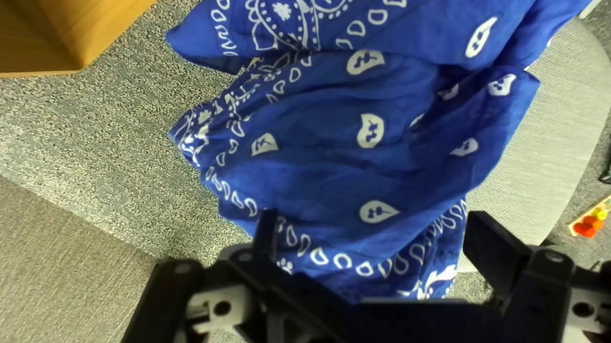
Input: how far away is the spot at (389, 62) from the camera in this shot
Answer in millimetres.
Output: 142 mm, roughly.
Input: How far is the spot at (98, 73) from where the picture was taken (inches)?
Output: Around 33.5 in.
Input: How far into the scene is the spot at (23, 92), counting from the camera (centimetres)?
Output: About 82.4 cm from the camera.
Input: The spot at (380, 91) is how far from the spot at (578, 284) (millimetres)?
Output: Roughly 93 mm.
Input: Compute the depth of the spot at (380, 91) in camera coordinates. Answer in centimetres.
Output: Depth: 14.3 cm.
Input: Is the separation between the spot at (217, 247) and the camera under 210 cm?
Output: yes
